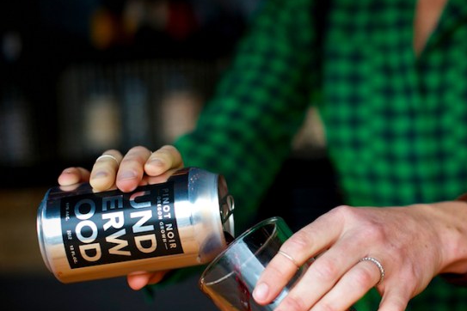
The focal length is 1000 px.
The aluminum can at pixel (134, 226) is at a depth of 64.1 centimetres.
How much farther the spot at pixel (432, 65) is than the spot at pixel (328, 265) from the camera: 33.6 centimetres.
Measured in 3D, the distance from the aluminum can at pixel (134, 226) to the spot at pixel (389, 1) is 43.3 centimetres.
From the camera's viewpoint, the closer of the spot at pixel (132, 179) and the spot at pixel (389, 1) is the spot at pixel (132, 179).
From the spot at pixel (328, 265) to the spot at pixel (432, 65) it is 38.9 centimetres.
